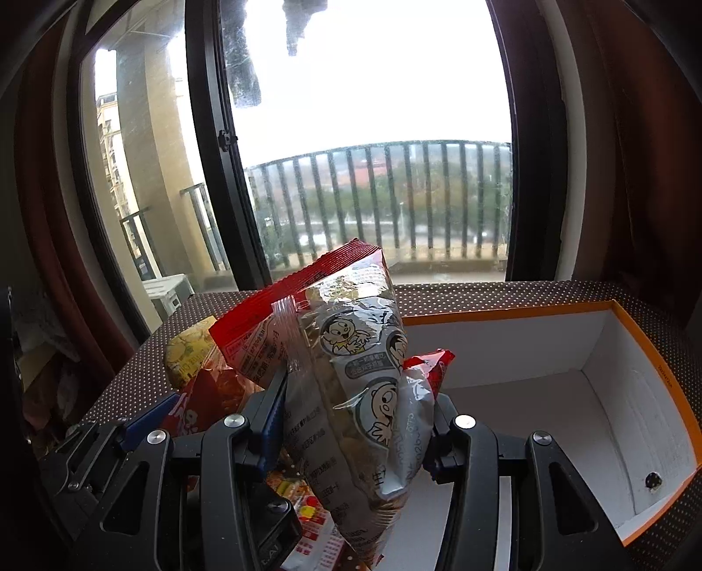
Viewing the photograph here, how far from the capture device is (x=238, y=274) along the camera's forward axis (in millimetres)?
735

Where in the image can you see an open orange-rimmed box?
(658, 365)

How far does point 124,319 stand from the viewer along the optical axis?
3.243 feet

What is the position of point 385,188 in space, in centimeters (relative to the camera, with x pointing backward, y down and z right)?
(-62.4, -28.0, 8.8)

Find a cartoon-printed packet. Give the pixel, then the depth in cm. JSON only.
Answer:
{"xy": [351, 374], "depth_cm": 8.4}

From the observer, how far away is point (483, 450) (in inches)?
2.39

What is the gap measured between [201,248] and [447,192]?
2512mm

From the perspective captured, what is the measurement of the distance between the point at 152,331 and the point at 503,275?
5.102 feet

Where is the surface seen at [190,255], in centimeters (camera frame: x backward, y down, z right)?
(-226.6, -45.2, -152.5)

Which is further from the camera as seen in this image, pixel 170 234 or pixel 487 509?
pixel 170 234

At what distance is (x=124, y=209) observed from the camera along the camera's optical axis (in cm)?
185.6

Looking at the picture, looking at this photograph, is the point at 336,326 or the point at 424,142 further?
the point at 424,142

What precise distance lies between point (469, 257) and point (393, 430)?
699 millimetres

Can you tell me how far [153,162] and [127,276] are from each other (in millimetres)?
1538

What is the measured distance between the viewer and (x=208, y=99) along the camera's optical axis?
1.517ft

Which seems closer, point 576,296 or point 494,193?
point 576,296

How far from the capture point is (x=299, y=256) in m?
0.773

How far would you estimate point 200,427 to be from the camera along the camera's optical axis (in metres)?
0.097

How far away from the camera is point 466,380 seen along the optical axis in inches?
11.41
